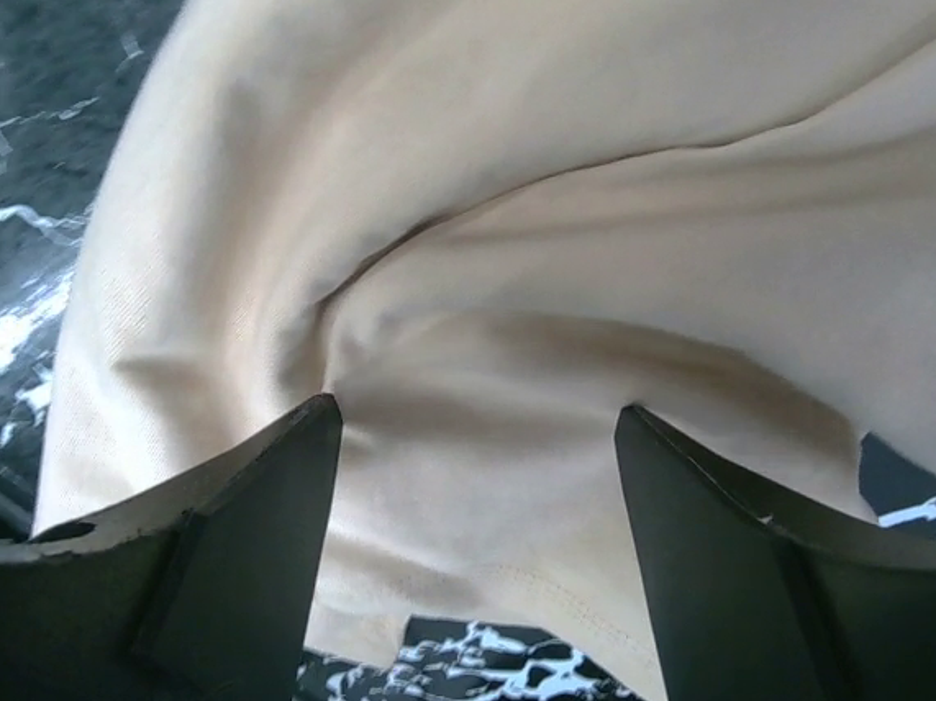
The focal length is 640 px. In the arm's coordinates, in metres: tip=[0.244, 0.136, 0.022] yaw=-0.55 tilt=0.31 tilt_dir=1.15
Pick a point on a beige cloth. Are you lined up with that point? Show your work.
Beige cloth: pixel (499, 189)
Where the gripper would land: (471, 418)
Offset right in the image ≈ 0.006 m
Offset up in the image ≈ 0.054 m
Image right, in the arm's axes = (cos(yaw), sin(yaw)) = (cos(-0.55), sin(-0.55)) = (0.853, -0.523)
Image up, in the arm's axes = (-sin(yaw), cos(yaw)) = (0.523, 0.853)
Move = offset right × image right + offset up × image up = 0.006 × (0.853, -0.523) + 0.054 × (0.523, 0.853) = (0.033, 0.043) m
Target = tip + move = (0.244, 0.136) + (0.033, 0.043) = (0.277, 0.179) m
Distance to move = √(0.033² + 0.043²) = 0.054 m
Lined up (within 0.02 m)? 0.054 ≥ 0.02, so no
